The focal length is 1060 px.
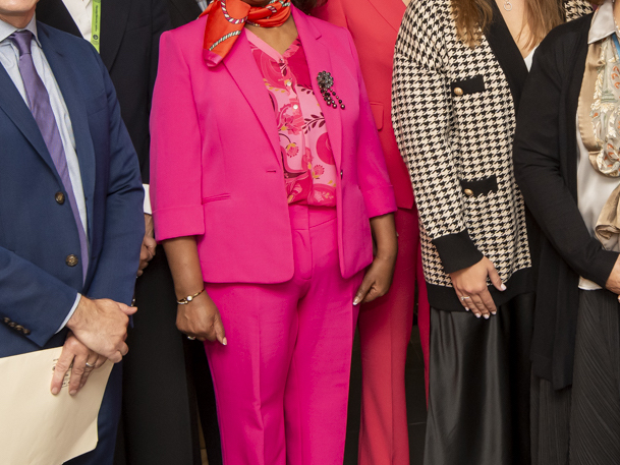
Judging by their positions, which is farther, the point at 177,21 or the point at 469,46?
the point at 177,21

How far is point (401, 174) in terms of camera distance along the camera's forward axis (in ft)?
10.2

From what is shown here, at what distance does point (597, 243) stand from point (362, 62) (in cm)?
101

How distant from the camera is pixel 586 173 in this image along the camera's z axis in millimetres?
2380

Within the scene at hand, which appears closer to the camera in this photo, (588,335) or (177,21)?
(588,335)

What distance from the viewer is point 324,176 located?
266 centimetres

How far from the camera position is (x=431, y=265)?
9.17 ft

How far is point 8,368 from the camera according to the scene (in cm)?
227

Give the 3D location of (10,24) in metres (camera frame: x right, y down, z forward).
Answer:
(-0.58, -0.42, 2.29)

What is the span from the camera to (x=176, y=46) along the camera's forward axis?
265 centimetres

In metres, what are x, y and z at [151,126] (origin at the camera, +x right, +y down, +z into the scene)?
(-0.37, -0.26, 2.72)

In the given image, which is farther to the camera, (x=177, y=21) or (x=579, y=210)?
(x=177, y=21)

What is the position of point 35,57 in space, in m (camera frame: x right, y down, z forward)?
(-0.55, -0.37, 2.35)

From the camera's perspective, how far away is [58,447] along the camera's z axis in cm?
238

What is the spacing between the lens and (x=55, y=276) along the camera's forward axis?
235 centimetres

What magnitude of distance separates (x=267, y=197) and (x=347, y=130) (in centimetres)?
27

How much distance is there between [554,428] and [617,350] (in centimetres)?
28

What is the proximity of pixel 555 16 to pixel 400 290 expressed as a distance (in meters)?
0.92

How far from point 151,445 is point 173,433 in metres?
0.06

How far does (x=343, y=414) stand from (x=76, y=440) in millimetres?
740

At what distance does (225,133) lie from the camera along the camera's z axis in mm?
2622
